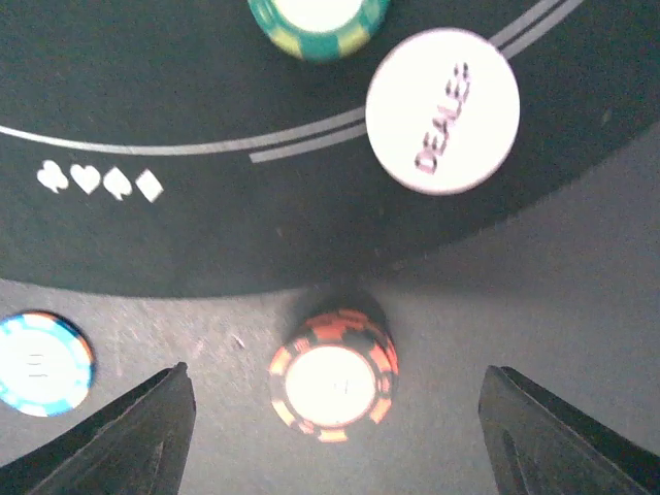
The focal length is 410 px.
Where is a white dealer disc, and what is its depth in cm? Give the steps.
Location: (443, 98)
Endpoints: (442, 28), (442, 194)
Apparent size = 194 − 28 = 166 px
True size ≈ 5.0 cm
Depth = focal length × true size / apparent size = 410 × 5.0 / 166 = 12.3 cm
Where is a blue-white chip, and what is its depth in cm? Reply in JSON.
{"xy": [46, 360], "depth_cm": 14.6}
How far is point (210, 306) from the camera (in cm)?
14.4
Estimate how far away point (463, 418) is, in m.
0.15
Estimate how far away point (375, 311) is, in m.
0.14
